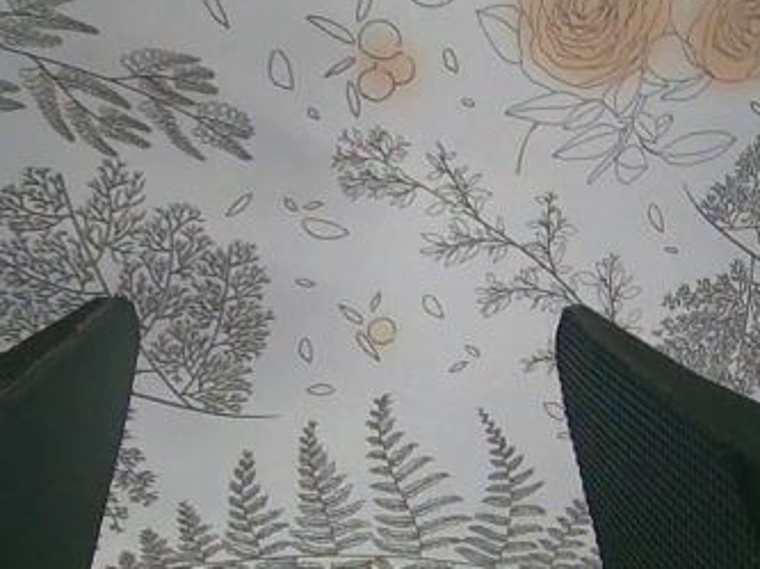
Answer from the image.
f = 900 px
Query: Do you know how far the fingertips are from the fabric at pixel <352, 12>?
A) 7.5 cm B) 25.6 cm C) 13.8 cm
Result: A
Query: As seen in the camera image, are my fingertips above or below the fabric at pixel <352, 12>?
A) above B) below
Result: B
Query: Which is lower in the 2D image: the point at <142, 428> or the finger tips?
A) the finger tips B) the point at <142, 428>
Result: B
